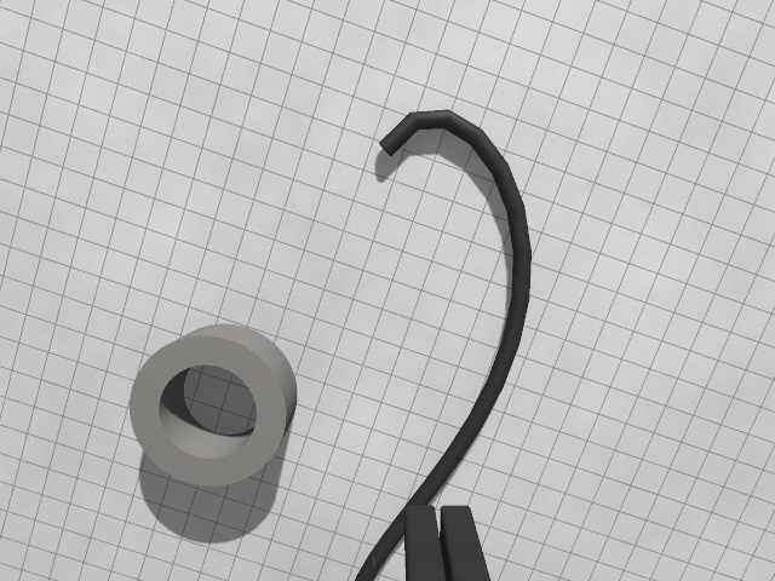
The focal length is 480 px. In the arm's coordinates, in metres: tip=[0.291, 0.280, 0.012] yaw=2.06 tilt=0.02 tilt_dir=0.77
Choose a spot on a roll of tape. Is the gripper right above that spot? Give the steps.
Roll of tape: pixel (189, 437)
Spot straight below the gripper: (420, 419)
Error right in the image ≈ -0.081 m
Error up in the image ≈ -0.002 m
Image right, in the arm's axes = (cos(yaw), sin(yaw)) = (cos(2.06), sin(2.06)) = (-0.470, 0.883)
Image up, in the arm's axes = (-sin(yaw), cos(yaw)) = (-0.883, -0.470)
Move = error right × image right + error up × image up = -0.081 × (-0.470, 0.883) + (-0.002) × (-0.883, -0.470) = (0.040, -0.071) m
Target = tip + move = (0.291, 0.280) + (0.040, -0.071) = (0.331, 0.209) m
Length of the move = √(0.040² + (-0.071)²) = 0.081 m
Lined up (within 0.02 m)? 0.081 ≥ 0.02, so no
